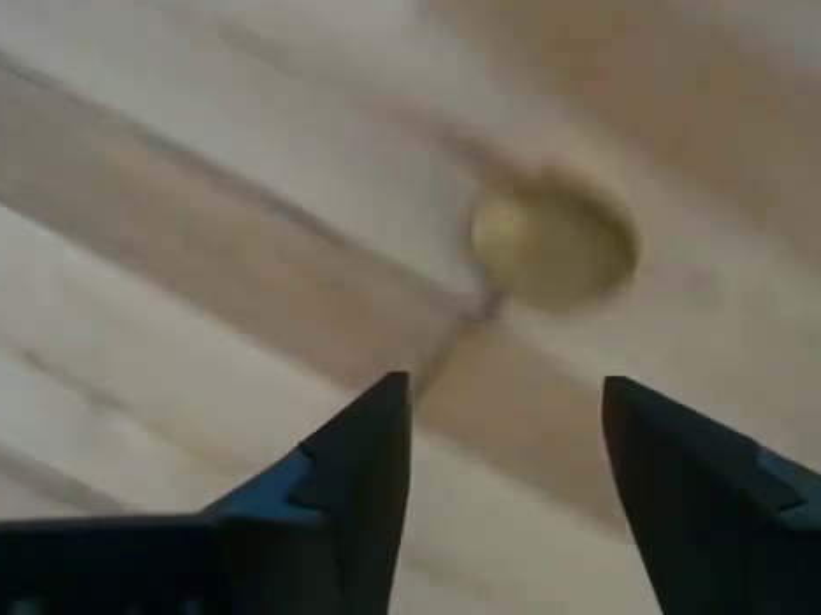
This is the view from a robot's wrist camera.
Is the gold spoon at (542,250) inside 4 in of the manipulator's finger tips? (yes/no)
yes

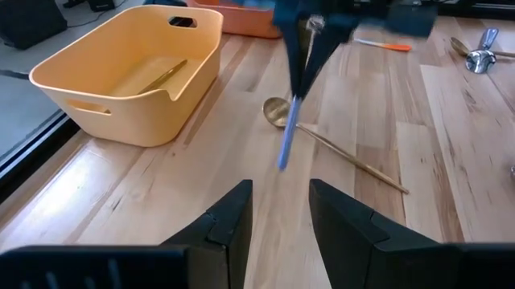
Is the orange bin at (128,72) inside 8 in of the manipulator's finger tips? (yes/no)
no

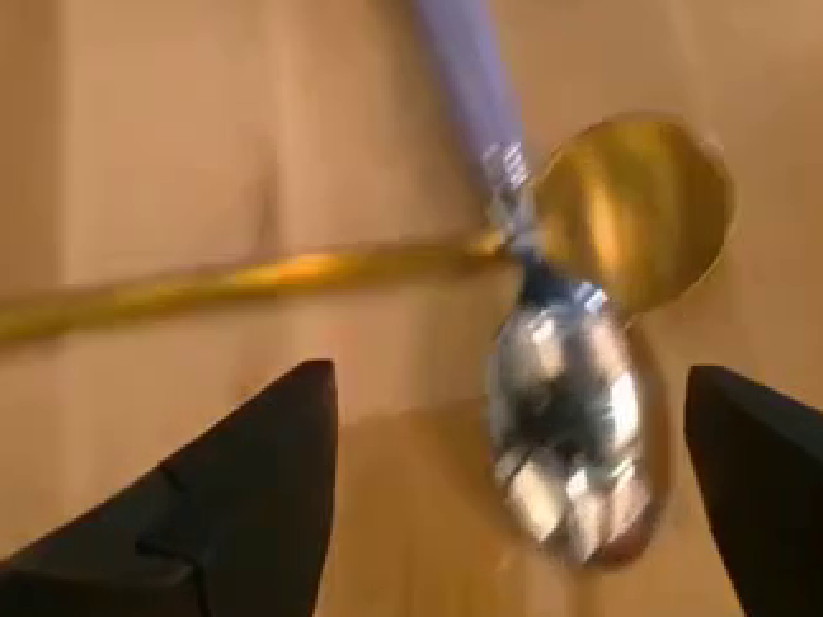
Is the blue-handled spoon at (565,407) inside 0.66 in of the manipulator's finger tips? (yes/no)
no

